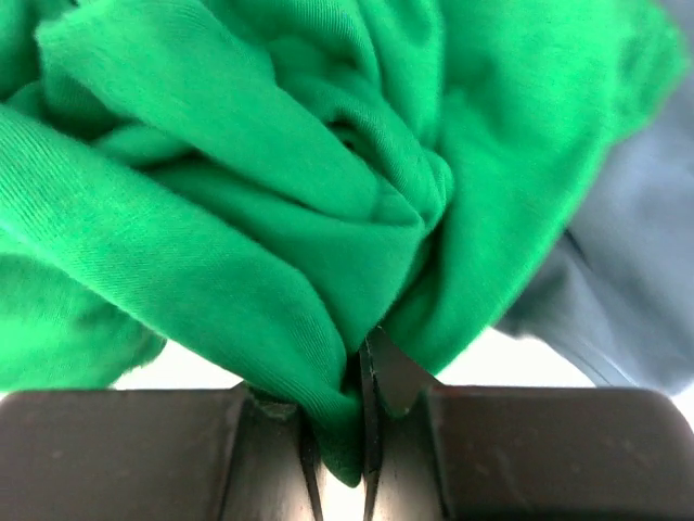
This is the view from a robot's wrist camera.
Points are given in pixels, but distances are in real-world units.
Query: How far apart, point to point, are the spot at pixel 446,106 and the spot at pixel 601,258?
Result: 10.2 cm
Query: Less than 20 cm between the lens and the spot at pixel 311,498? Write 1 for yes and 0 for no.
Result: 1
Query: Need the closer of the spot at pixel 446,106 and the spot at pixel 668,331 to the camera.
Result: The spot at pixel 446,106
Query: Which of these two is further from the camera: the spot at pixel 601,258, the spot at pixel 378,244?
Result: The spot at pixel 601,258
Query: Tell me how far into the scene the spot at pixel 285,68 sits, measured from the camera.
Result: 11.2 cm
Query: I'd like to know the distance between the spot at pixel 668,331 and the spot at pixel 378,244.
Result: 13.7 cm
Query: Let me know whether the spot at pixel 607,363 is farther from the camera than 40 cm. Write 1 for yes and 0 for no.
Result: 0
